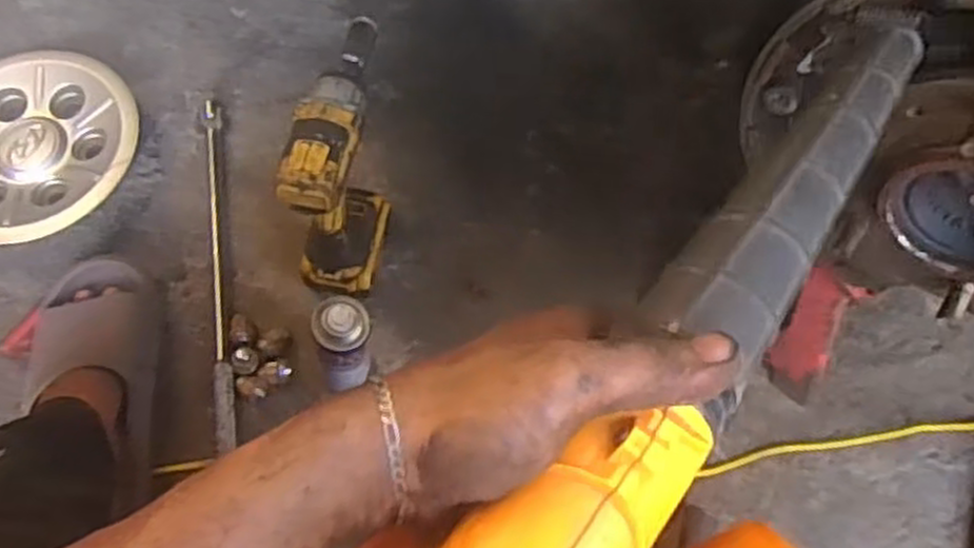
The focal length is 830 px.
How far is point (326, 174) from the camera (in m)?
0.75
